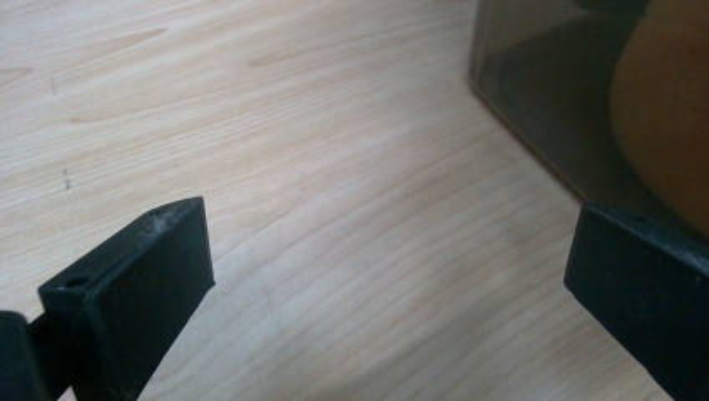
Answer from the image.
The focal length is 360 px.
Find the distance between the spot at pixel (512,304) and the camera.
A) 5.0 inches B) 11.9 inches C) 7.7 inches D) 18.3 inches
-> A)
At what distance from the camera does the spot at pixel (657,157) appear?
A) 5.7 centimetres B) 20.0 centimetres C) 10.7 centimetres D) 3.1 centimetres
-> C)
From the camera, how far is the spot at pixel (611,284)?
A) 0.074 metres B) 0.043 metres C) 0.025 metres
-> A)
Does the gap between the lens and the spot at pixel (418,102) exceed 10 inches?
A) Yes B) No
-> B)
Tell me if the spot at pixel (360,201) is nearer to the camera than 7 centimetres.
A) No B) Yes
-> A)
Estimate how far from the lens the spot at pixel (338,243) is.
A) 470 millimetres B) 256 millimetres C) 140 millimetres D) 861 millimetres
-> C)
